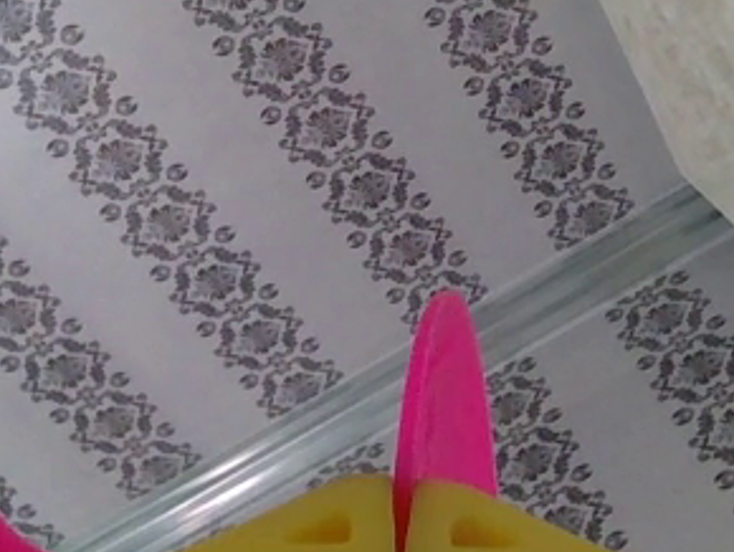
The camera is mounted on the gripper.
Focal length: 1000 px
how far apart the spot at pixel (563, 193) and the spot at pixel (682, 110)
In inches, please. approximately 6.5 in
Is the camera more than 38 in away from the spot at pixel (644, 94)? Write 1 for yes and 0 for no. 0
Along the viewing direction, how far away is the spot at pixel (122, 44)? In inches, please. approximately 25.7 in
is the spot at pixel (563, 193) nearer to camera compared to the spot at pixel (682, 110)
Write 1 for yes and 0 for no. 0
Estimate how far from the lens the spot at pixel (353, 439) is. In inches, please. approximately 31.6 in
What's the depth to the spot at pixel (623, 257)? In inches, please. approximately 30.6 in
